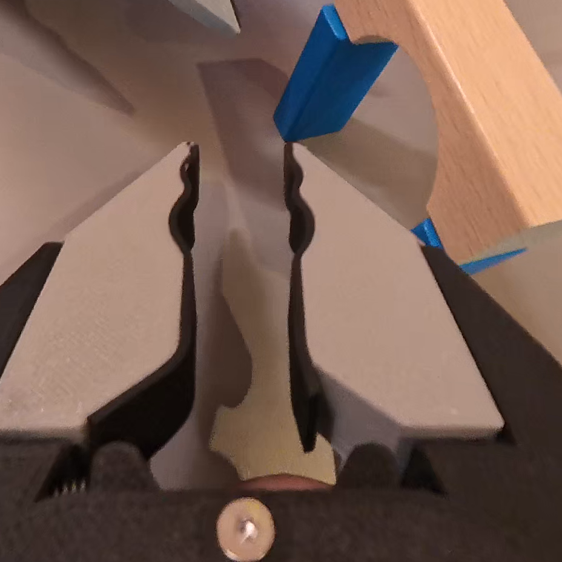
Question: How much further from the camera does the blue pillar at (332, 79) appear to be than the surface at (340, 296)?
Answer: ~79 millimetres

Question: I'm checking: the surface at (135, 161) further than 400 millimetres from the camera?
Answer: no

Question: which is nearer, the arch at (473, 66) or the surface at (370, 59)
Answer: the arch at (473, 66)

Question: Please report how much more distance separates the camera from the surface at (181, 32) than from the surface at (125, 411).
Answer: ~132 millimetres

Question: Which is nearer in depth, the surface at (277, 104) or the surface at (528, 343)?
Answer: the surface at (528, 343)

